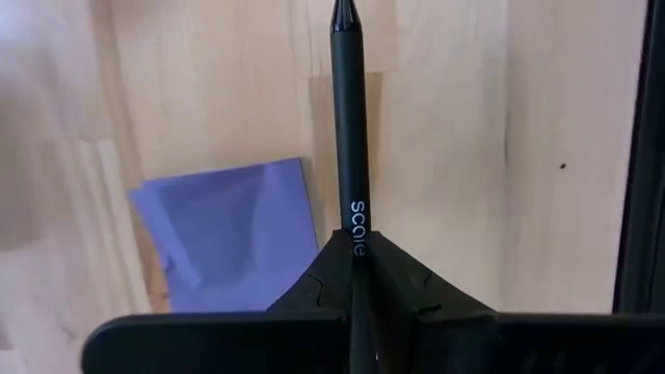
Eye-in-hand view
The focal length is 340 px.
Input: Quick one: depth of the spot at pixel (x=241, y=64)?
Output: ~14.3 centimetres.
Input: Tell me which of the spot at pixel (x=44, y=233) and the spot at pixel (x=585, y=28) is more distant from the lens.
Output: The spot at pixel (x=44, y=233).
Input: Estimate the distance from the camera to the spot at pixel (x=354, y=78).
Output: ~9.1 centimetres.
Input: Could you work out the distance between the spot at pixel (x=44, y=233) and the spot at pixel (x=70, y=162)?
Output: ~4.2 centimetres.
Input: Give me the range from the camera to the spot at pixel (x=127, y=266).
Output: ~16.8 centimetres.
